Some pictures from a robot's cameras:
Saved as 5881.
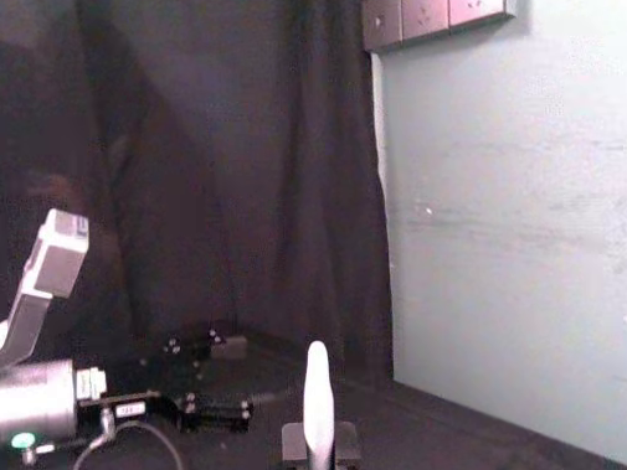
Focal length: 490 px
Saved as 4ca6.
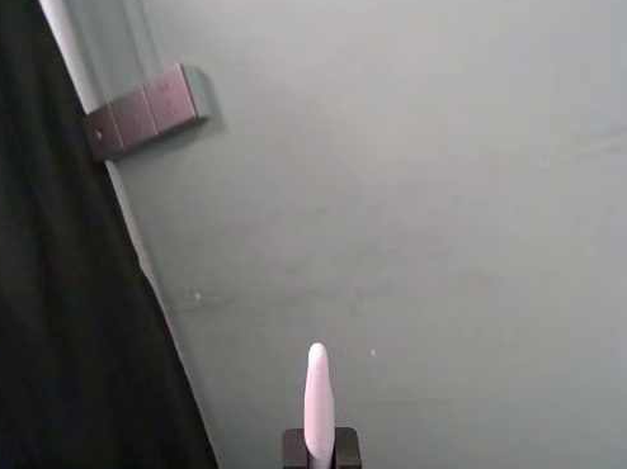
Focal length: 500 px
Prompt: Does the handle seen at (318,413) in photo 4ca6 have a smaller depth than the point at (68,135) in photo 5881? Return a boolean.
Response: true

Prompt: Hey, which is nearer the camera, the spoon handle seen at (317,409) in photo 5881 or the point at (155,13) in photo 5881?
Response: the spoon handle seen at (317,409) in photo 5881

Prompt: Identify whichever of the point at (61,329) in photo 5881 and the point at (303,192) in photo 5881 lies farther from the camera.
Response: the point at (303,192) in photo 5881

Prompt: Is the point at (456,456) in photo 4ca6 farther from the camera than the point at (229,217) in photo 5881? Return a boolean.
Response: false

